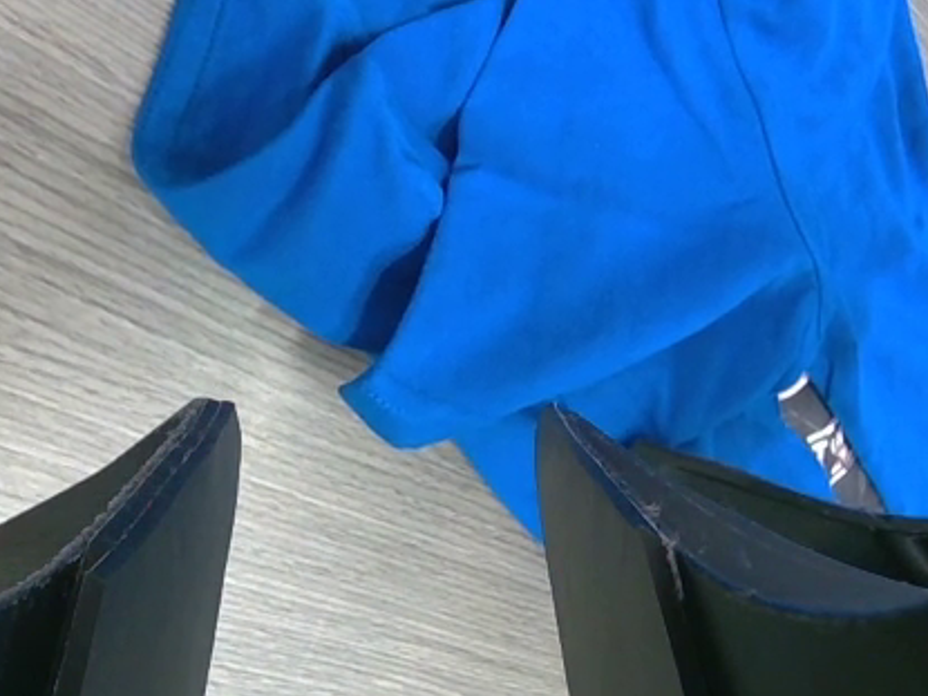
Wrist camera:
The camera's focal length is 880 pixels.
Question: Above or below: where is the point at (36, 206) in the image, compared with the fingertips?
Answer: Above.

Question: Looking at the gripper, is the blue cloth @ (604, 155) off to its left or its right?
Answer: Right.

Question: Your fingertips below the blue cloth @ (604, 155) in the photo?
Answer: Yes.

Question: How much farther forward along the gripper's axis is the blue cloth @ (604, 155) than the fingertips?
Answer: About 0.116 m.

